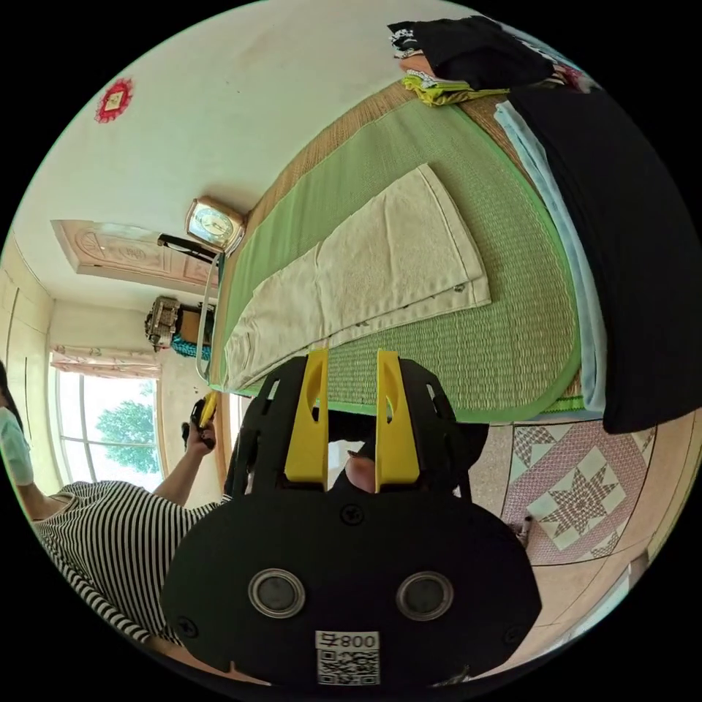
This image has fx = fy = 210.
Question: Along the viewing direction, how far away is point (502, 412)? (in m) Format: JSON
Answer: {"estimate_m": 0.129}

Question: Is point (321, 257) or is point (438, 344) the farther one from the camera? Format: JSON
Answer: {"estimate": "point (321, 257)"}

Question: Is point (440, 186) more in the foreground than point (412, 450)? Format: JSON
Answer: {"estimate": false}

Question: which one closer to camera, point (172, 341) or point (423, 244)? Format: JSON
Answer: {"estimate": "point (423, 244)"}

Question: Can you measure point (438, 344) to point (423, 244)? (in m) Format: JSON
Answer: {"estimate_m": 0.104}

